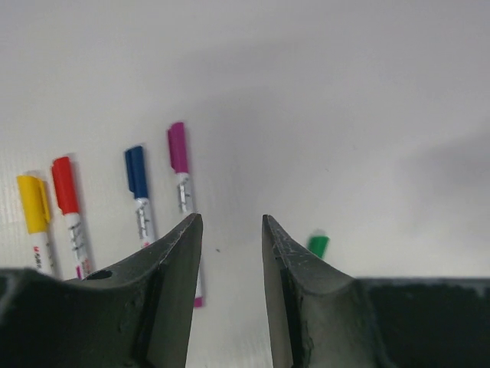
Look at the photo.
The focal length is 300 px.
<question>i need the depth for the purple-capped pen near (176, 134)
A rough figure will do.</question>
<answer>24 cm.</answer>
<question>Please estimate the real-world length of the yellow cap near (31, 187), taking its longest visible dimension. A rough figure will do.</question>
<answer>4 cm.</answer>
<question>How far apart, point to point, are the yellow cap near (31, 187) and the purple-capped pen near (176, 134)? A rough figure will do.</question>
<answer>11 cm.</answer>
